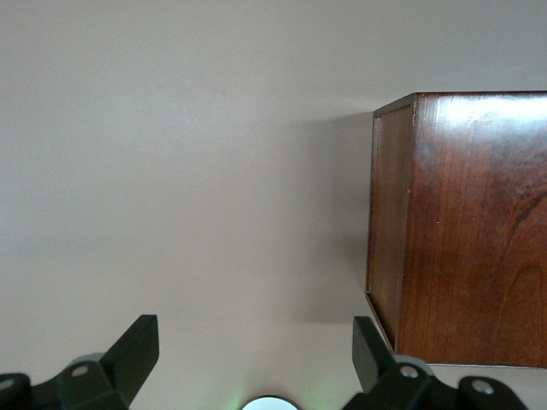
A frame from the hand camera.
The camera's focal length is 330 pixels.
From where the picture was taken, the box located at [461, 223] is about 394 mm away.
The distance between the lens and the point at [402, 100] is 414 mm.
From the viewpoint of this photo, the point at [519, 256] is 397 mm away.
